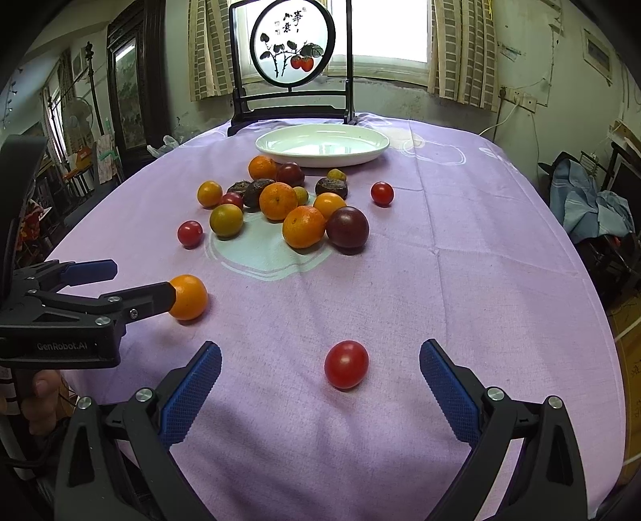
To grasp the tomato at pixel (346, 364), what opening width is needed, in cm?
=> 2.7 centimeters
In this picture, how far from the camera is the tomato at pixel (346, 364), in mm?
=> 139 millimeters
